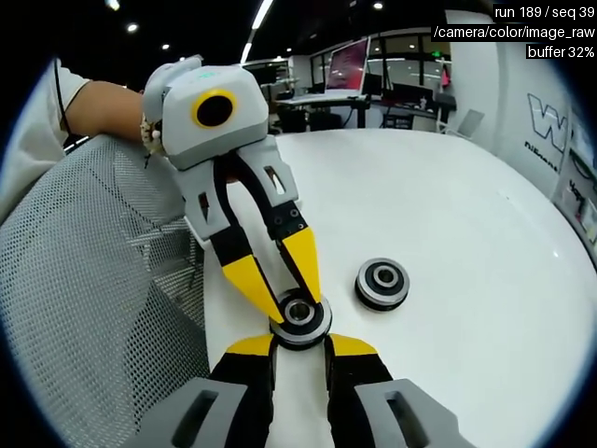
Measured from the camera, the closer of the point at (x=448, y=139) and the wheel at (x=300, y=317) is the wheel at (x=300, y=317).
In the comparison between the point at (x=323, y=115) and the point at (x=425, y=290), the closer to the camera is the point at (x=425, y=290).
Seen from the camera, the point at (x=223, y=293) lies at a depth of 6.2 inches.
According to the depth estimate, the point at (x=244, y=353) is 3.2 inches from the camera.
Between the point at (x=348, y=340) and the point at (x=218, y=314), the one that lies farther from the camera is the point at (x=218, y=314).
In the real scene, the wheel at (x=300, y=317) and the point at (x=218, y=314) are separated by 2.7 inches, point to point.
